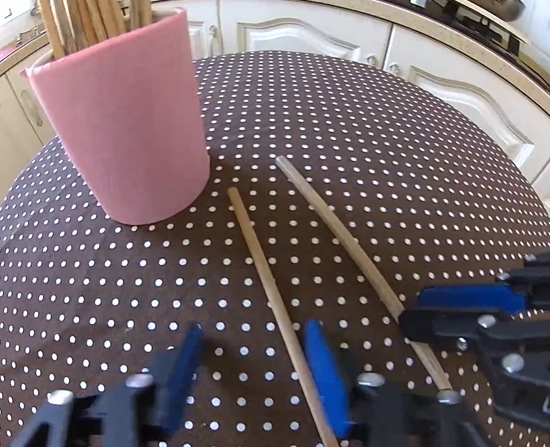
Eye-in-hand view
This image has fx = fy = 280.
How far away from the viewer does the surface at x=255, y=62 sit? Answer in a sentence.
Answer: In camera coordinates, the surface at x=255, y=62 has a depth of 12.2 inches.
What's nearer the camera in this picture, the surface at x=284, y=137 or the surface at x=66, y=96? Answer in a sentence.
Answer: Of the two, the surface at x=284, y=137 and the surface at x=66, y=96, the one nearest the camera is the surface at x=66, y=96.
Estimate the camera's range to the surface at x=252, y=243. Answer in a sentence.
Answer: From the lens, the surface at x=252, y=243 is about 6.0 inches away.
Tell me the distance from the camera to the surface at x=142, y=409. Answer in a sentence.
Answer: The surface at x=142, y=409 has a depth from the camera of 2.3 inches.
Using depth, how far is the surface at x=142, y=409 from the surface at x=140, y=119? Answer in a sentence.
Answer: The surface at x=142, y=409 and the surface at x=140, y=119 sit about 4.6 inches from each other.
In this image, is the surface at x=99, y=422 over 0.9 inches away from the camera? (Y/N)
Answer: Y
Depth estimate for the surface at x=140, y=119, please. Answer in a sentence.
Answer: In camera coordinates, the surface at x=140, y=119 has a depth of 4.3 inches.
